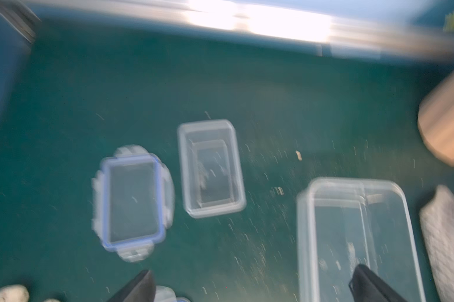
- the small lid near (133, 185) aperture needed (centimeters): 11.9
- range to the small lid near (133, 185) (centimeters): 32.1
